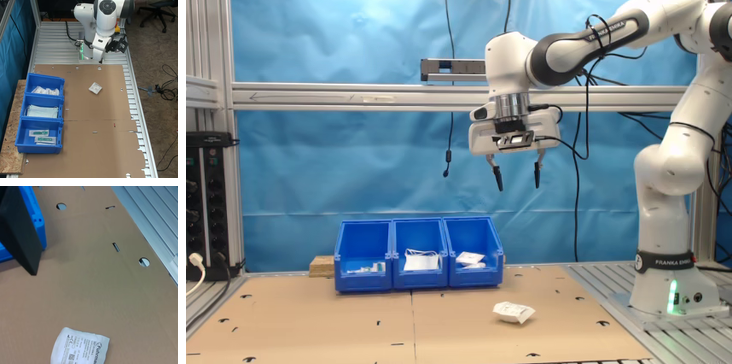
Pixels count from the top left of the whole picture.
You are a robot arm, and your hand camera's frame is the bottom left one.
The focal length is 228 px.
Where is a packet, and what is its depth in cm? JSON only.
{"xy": [80, 347], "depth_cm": 36.9}
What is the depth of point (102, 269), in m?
0.49
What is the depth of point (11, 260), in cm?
47.1
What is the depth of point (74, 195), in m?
0.60
